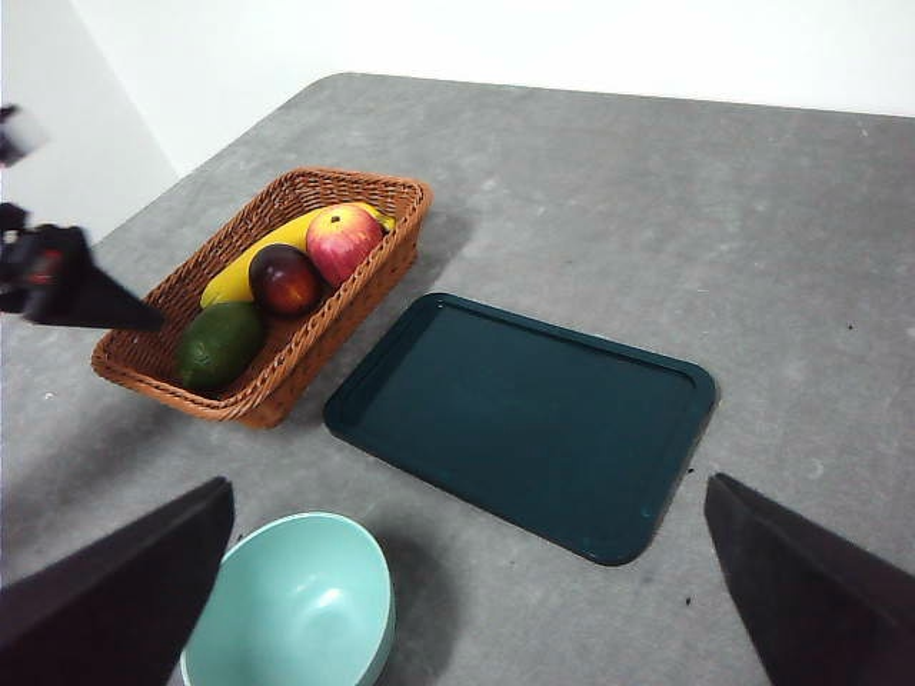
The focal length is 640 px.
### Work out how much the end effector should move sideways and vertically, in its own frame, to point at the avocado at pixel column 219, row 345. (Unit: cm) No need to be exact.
Left by 20 cm, down by 12 cm.

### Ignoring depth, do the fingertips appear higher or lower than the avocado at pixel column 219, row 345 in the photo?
Lower.

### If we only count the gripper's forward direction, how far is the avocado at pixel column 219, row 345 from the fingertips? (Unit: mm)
379 mm.

